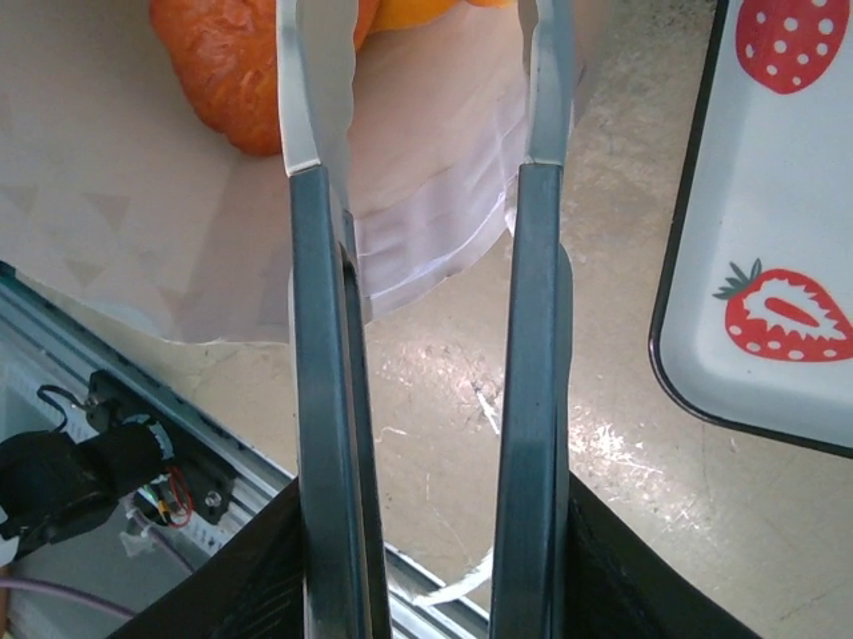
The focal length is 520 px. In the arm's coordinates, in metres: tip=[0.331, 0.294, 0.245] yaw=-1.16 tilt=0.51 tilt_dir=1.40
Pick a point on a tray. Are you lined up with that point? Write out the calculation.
Tray: pixel (751, 326)
Going straight down, the gripper lands at: (434, 494)
Error right in the picture ≈ 0.072 m
Error up in the picture ≈ -0.012 m (measured in the arm's xy plane; from this camera angle, the point appears above the landing spot)
Picture right, in the arm's axes = (cos(yaw), sin(yaw)) = (cos(-1.16), sin(-1.16)) = (0.399, -0.917)
Picture up, in the arm's axes = (-sin(yaw), cos(yaw)) = (0.917, 0.399)
Move = error right * picture right + error up * picture up = 0.072 * (0.399, -0.917) + (-0.012) * (0.917, 0.399) = (0.018, -0.071) m
Target = tip + move = (0.331, 0.294) + (0.018, -0.071) = (0.349, 0.223) m
Length of the move = sqrt(0.018^2 + (-0.071)^2) = 0.073 m
Lined up (within 0.02 m)? 0.073 >= 0.02, so no
